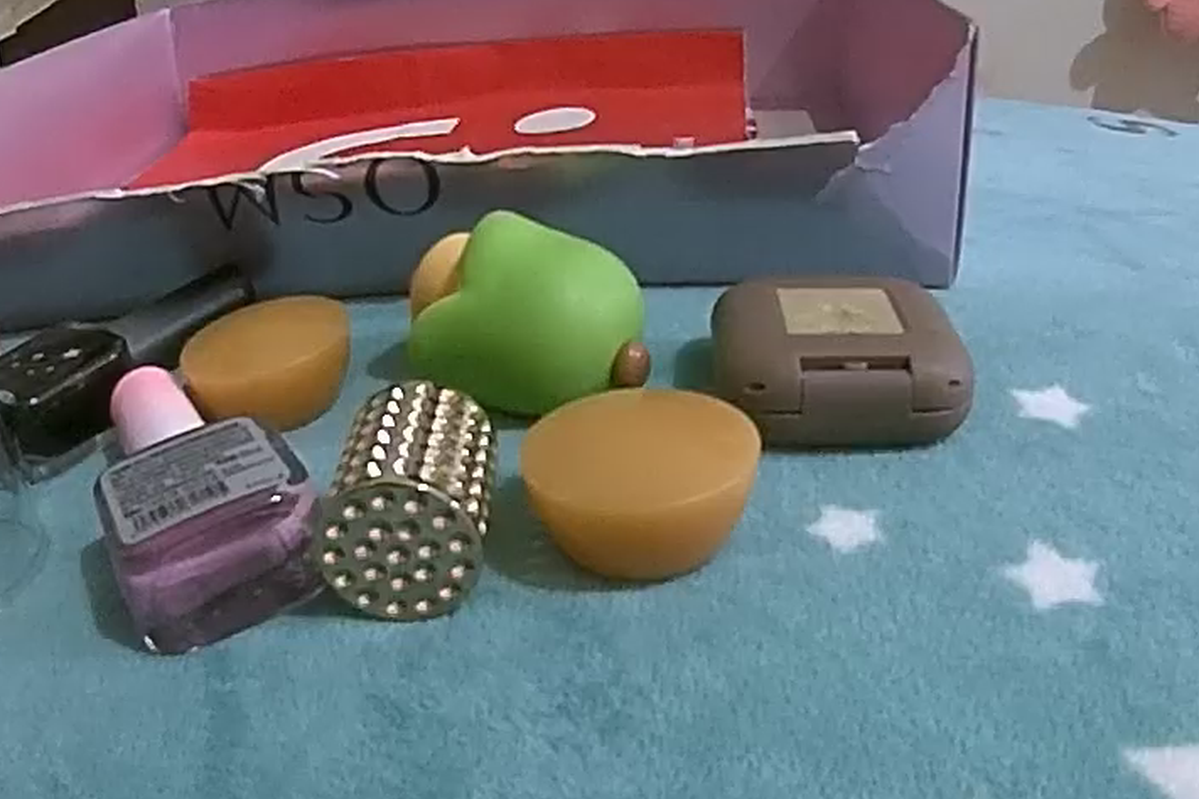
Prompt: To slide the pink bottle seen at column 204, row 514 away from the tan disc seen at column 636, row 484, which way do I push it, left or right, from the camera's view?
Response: left

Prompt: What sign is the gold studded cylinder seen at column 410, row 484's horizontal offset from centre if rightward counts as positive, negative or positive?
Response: negative

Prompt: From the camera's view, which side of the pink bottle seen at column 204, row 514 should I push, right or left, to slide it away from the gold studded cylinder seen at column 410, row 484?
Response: right

